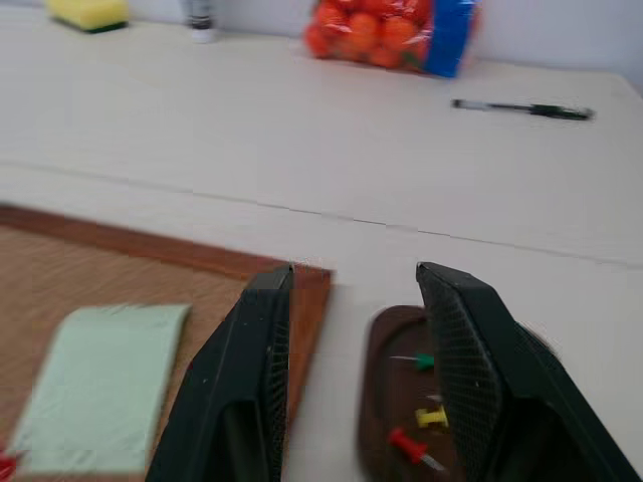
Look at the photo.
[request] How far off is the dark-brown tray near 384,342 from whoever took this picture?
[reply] 18.4 cm
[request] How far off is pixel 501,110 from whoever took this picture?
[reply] 43.1 cm
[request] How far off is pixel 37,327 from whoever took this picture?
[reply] 18.0 cm
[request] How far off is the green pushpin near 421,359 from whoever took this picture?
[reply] 17.6 cm
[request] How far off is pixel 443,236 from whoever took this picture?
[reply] 26.6 cm
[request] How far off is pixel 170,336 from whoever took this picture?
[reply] 17.9 cm
